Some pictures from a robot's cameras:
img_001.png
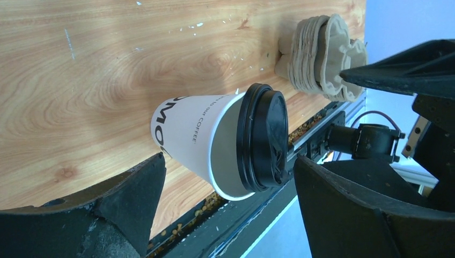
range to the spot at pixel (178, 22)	24.1cm
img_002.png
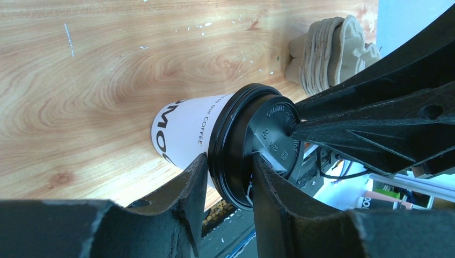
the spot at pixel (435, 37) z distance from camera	12.8cm
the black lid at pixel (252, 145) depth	13.9cm
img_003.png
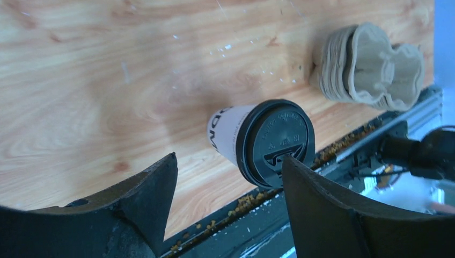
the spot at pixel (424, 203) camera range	69.0cm
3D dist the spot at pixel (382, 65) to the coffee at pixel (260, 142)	26.9cm
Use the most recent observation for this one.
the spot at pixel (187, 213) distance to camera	31.3cm
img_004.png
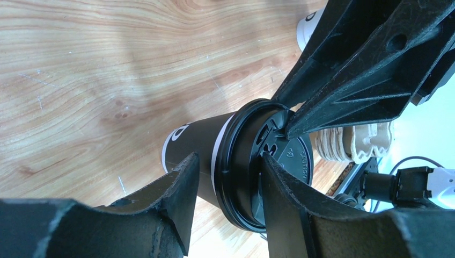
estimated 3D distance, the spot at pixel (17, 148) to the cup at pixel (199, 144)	12.2cm
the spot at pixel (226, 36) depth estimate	27.6cm
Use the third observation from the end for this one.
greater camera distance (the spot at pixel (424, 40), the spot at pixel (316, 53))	The spot at pixel (316, 53)
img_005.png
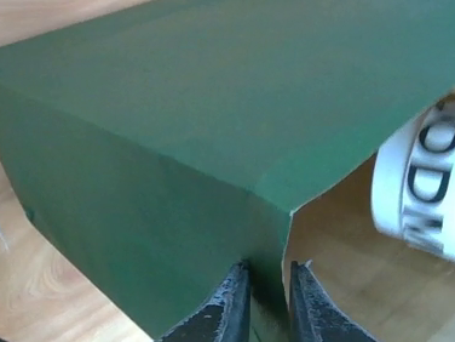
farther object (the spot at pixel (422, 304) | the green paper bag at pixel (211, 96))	The spot at pixel (422, 304)
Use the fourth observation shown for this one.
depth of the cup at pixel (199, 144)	16.4cm
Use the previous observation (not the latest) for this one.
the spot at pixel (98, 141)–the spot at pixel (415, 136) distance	85.6cm
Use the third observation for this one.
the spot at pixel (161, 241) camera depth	11.5cm
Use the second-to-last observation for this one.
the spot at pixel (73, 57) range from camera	17.5cm
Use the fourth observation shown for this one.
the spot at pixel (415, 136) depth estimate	71.0cm
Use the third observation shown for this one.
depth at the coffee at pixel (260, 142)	20.6cm
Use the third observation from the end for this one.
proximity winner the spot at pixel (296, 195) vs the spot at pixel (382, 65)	The spot at pixel (296, 195)
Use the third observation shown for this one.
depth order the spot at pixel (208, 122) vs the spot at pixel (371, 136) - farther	The spot at pixel (371, 136)
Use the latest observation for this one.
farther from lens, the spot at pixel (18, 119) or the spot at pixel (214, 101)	The spot at pixel (18, 119)
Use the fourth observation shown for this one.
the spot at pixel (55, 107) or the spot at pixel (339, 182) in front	The spot at pixel (55, 107)
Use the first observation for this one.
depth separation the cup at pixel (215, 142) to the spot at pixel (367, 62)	28.3cm
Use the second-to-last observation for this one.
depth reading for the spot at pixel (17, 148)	15.4cm
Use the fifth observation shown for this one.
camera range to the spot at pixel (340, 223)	28.7cm
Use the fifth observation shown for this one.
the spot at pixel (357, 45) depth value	19.9cm
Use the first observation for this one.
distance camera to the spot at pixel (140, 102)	22.7cm
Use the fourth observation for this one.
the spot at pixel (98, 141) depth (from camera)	18.6cm
